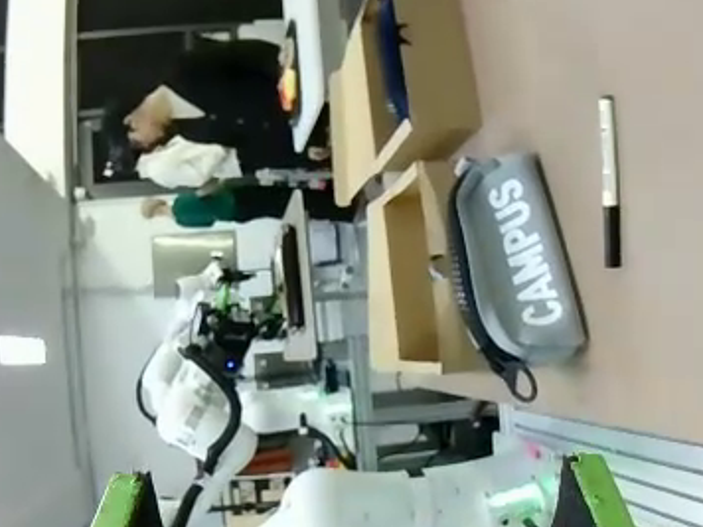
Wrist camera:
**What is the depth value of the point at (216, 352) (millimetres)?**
1260

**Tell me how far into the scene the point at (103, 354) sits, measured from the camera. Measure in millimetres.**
5601

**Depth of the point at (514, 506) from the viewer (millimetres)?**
1001

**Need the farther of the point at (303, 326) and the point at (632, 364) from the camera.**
point at (303, 326)

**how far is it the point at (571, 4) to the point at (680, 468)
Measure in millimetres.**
485

